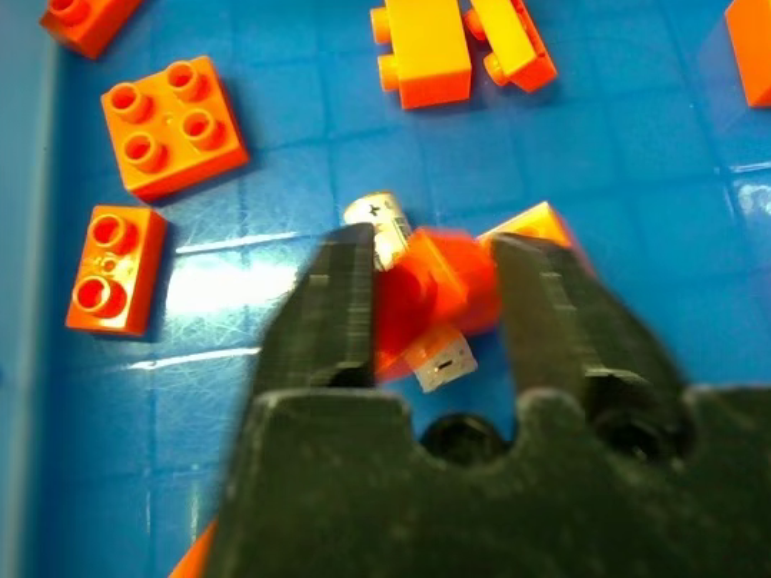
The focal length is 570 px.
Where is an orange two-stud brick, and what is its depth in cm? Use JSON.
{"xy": [123, 245], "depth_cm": 13.8}
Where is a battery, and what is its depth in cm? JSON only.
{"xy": [378, 206], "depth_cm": 14.4}
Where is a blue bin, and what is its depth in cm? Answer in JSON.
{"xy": [85, 442], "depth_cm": 13.3}
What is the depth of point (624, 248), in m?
0.143
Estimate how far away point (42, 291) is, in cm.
14.2
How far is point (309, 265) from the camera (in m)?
0.092
